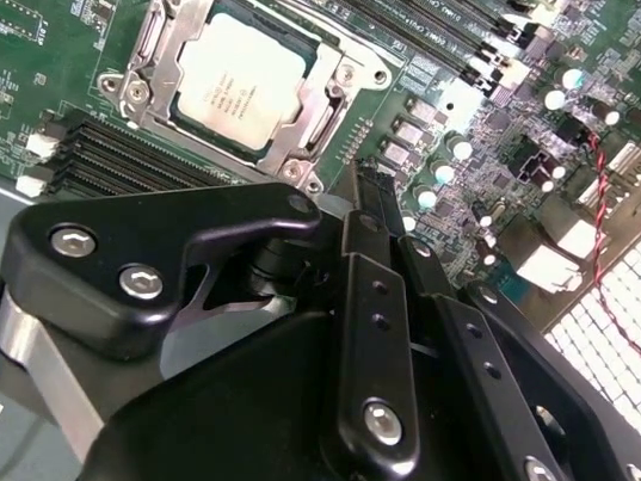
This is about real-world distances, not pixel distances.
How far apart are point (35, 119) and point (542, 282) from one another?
227 millimetres

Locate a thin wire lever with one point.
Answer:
(306, 11)

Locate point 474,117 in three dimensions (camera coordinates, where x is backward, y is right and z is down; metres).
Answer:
(-0.195, 0.065, -0.052)

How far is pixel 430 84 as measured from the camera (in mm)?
188

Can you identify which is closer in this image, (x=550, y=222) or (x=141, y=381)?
(x=141, y=381)

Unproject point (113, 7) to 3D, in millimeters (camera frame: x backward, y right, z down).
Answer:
(-174, -78, -87)

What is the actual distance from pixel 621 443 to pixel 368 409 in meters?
0.054

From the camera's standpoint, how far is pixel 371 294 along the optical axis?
8.9 centimetres

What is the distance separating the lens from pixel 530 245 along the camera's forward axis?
0.202 m

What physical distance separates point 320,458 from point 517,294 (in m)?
0.193

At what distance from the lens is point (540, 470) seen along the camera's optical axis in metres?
0.066

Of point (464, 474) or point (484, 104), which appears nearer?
point (464, 474)

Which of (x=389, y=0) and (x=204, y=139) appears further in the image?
(x=204, y=139)

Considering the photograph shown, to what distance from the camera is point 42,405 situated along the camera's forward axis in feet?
0.256

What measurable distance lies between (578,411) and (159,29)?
0.577 ft

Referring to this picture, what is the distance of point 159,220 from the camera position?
85 mm

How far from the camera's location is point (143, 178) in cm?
20.7

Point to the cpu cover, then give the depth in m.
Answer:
(178,24), 0.171 m

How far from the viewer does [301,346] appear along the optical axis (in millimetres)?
79
